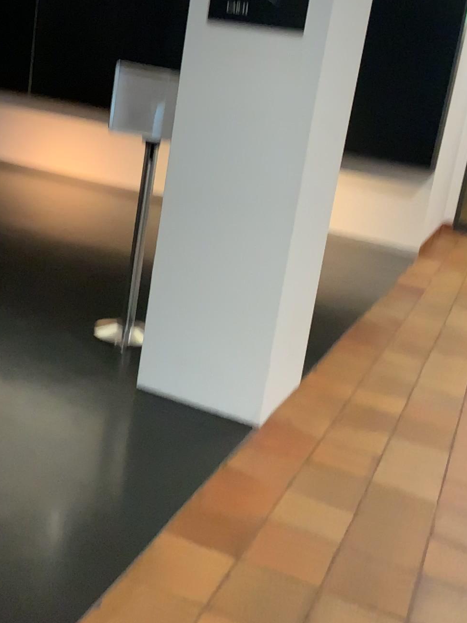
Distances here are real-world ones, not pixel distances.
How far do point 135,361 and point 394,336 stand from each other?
1.65 m

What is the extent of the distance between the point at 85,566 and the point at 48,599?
0.52 ft

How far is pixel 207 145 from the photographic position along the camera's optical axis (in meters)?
3.06

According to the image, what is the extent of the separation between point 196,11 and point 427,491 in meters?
2.00

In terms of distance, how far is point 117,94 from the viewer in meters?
3.73

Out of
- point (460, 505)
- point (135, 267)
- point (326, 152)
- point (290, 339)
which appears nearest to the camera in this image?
point (460, 505)

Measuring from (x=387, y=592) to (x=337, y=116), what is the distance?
71.6 inches

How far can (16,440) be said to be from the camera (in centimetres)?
268

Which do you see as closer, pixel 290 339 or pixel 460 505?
pixel 460 505

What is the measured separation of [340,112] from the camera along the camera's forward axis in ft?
10.5

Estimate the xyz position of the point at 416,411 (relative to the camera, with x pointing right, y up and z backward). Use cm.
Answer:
(81, -44, -348)

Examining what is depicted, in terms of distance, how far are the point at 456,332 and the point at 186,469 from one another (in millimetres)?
2525

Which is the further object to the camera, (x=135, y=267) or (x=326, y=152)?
(x=135, y=267)

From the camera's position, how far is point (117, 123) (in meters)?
3.79

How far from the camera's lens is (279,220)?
3016 mm

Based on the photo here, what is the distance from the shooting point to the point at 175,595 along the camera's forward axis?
6.82 feet

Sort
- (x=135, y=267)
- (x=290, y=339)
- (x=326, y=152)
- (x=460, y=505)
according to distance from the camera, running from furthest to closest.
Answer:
(x=135, y=267), (x=290, y=339), (x=326, y=152), (x=460, y=505)

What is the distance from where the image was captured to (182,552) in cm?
226

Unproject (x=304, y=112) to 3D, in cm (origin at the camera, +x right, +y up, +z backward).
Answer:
(27, 75, -287)

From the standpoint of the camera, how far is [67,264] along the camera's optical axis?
4746mm

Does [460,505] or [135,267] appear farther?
[135,267]

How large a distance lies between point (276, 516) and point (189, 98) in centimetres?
163

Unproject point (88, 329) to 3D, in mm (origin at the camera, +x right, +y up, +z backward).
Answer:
(-719, -86, -3825)
